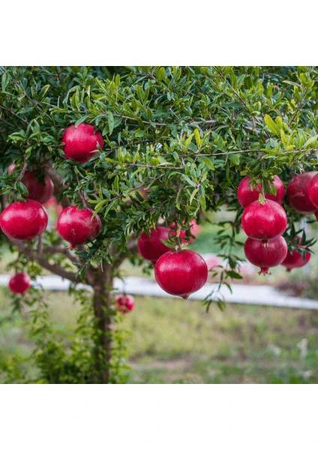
(1) What does the red pomegranate at x=181, y=272 measure across? Answer in m.
Solution: 0.10 m
(2) Estimate the real-world distance between the red pomegranate at x=181, y=272 and the tree trunk at x=103, y=323. Answer in m.
Solution: 0.97 m
(3) closer to camera: the tree trunk or the red pomegranate at x=181, y=272?
Solution: The red pomegranate
